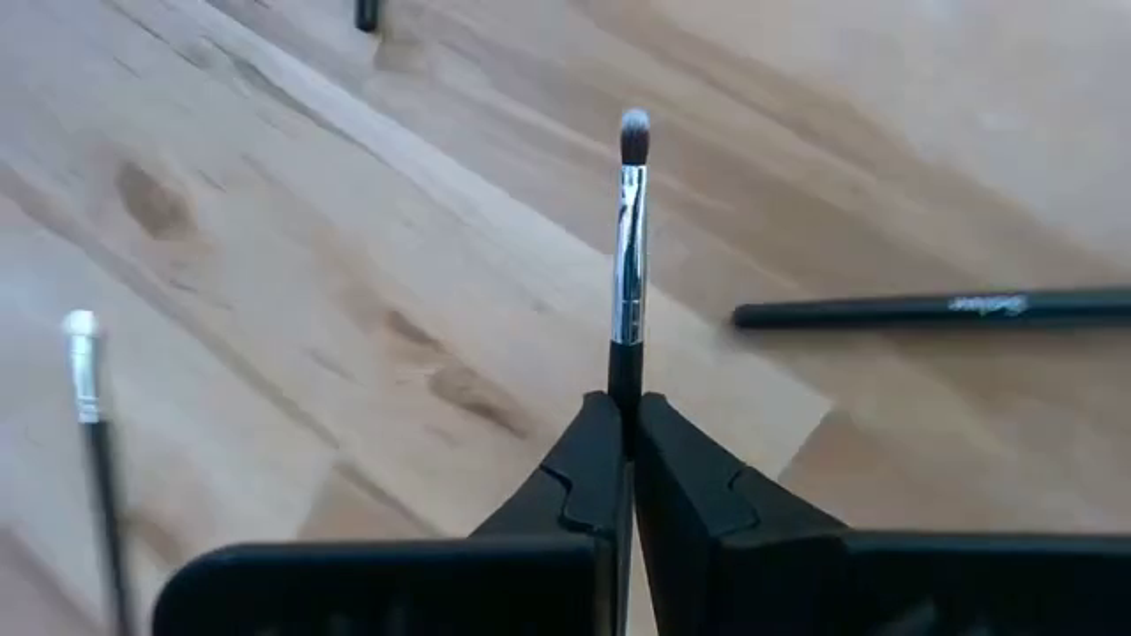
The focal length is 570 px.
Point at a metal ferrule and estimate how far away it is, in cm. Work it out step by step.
Pixel: (83, 363)
Endpoints: (82, 335), (86, 422)
Apparent span = √((86 - 82)² + (422 - 335)²) = 87 px
True span ≈ 3.1 cm
Distance = focal length × true span / apparent span = 570 × 3.1 / 87 = 20.3 cm
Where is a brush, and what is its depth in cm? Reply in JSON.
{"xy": [80, 325], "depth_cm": 19.8}
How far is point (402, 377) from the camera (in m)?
0.16
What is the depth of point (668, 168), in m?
0.13
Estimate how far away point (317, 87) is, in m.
0.16
